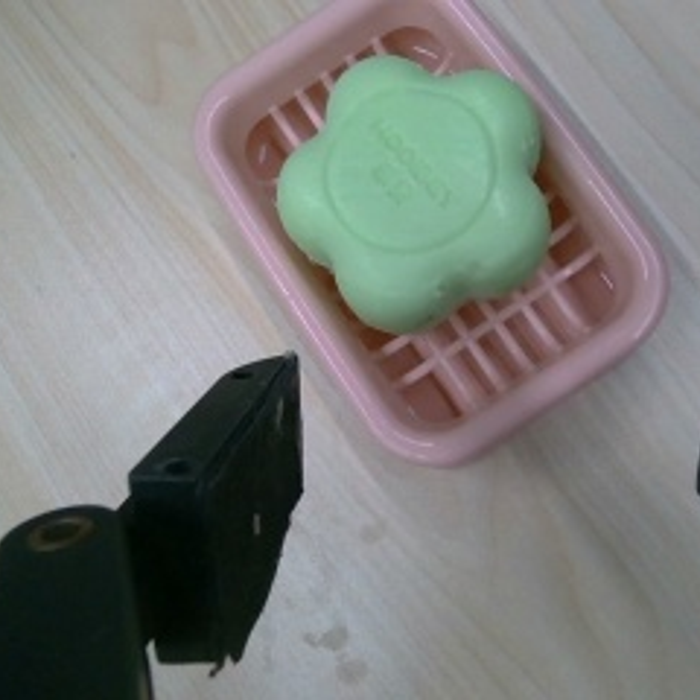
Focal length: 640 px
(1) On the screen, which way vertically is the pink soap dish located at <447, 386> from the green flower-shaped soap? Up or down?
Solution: down
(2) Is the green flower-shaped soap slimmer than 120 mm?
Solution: yes
